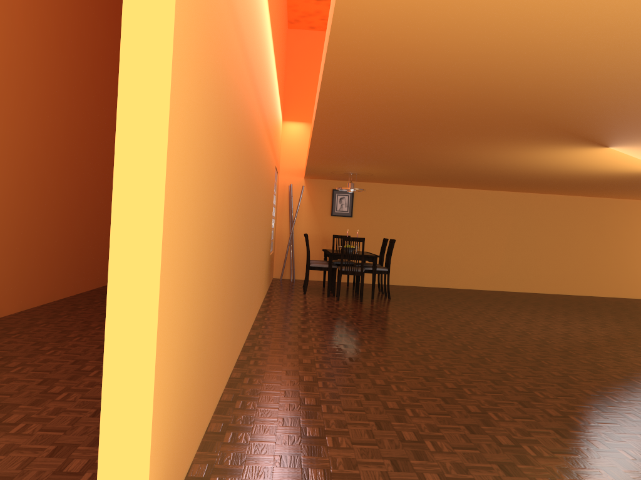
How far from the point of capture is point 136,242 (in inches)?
53.5

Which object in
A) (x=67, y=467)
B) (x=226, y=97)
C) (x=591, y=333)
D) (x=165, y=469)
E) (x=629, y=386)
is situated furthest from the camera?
(x=591, y=333)

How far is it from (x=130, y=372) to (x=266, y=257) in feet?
17.7

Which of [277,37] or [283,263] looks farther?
[283,263]

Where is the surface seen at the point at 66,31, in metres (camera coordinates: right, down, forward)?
(-2.47, -2.03, 5.40)

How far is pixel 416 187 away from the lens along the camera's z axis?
9435mm

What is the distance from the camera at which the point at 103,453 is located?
1.37 metres

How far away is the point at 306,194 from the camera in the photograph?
9.35 m

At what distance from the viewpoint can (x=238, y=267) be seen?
10.9 ft

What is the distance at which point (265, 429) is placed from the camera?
2391 mm

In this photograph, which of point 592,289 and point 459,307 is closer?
point 459,307

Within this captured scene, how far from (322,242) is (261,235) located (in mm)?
3970

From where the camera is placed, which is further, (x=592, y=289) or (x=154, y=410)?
(x=592, y=289)

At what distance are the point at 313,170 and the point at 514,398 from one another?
5.45 m

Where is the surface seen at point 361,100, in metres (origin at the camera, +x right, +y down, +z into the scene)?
(0.26, -0.89, 3.55)

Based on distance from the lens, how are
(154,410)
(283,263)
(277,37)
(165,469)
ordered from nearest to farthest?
(154,410), (165,469), (277,37), (283,263)

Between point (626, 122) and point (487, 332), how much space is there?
2281 mm

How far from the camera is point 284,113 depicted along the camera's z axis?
930 cm

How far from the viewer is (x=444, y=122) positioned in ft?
13.4

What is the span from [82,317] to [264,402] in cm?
265

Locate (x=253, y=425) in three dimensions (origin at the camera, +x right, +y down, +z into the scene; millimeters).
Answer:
(-291, 812, 2419)

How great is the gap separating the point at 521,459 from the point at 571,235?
323 inches

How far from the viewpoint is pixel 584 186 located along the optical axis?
26.0 ft
